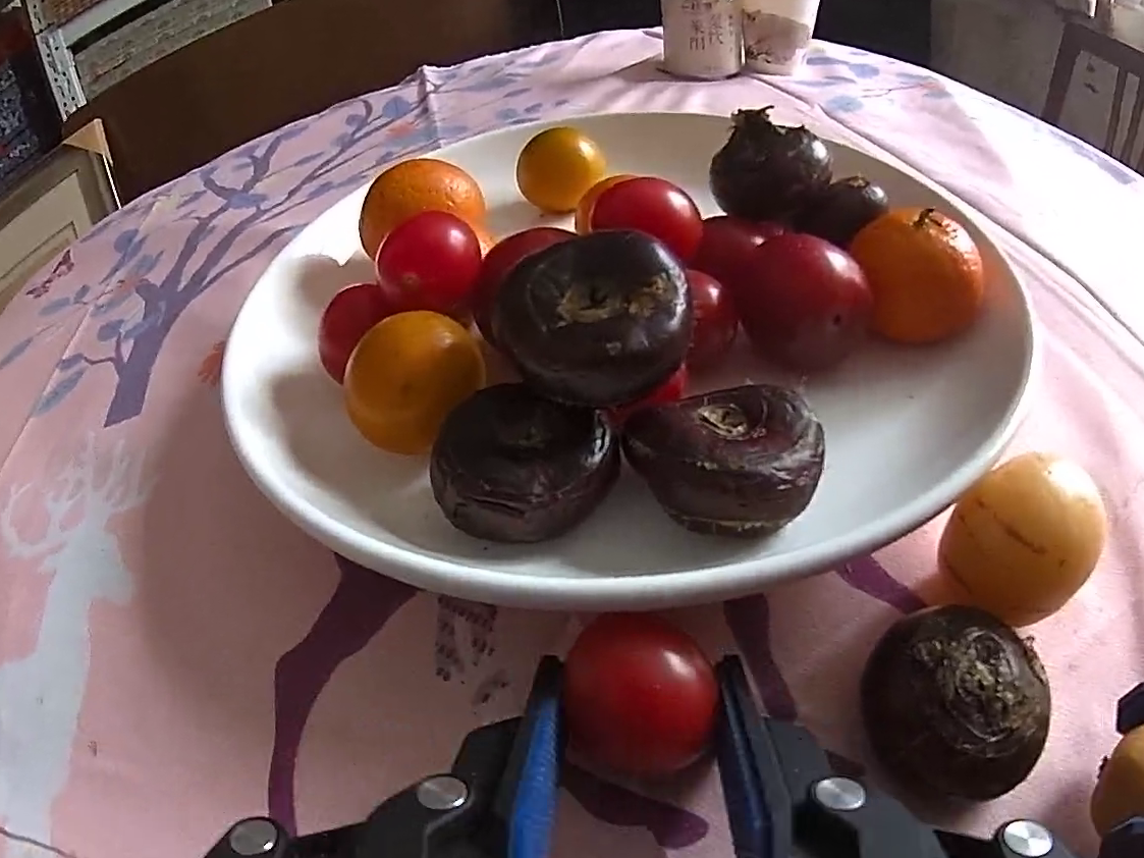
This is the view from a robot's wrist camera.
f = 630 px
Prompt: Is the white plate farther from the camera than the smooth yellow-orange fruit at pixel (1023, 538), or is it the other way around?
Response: The white plate, by depth.

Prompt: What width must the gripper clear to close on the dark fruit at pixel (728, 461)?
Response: I'd put it at 4.0 cm.

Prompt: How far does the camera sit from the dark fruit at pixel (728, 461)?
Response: It's roughly 12.5 cm from the lens.

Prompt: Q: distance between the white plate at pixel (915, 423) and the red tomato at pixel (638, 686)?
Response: Somewhere around 10.9 cm.

